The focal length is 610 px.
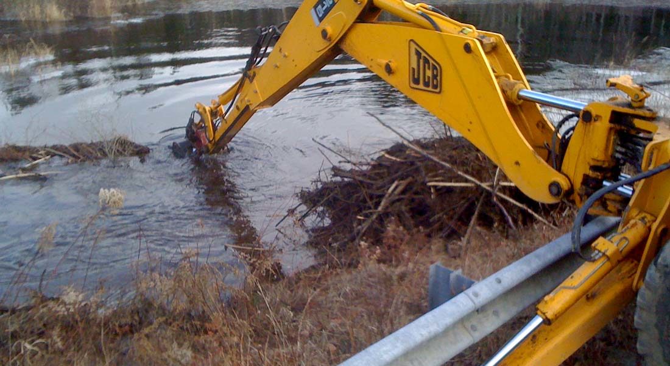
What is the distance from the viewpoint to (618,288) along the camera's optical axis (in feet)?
10.8

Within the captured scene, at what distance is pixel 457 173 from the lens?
640 cm

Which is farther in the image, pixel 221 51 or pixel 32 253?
pixel 221 51

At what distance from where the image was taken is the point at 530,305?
12.2ft

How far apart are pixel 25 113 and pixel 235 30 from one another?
9.49 metres

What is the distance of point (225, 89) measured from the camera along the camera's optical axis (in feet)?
42.3

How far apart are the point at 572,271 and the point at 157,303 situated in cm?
317

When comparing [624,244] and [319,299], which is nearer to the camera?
[624,244]

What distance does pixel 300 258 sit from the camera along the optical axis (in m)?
6.42

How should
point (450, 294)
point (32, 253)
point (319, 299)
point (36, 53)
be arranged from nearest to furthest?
point (450, 294) → point (319, 299) → point (32, 253) → point (36, 53)

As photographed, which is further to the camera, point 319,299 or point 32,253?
point 32,253

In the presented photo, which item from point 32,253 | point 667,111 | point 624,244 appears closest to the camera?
point 624,244

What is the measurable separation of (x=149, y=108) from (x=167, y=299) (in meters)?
7.71

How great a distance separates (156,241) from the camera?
22.6ft

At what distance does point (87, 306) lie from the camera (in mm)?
4883

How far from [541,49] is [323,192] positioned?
1108 centimetres

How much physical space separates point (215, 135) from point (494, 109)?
191 inches

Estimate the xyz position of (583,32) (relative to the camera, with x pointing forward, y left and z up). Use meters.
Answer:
(18.66, -7.58, 4.61)

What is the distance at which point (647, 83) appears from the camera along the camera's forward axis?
39.1 ft

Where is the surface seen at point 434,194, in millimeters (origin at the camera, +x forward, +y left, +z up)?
(6383, -1041, -124)

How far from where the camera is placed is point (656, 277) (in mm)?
2891

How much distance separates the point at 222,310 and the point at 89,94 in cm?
940

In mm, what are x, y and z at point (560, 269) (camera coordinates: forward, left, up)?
(3717, -1373, -525)
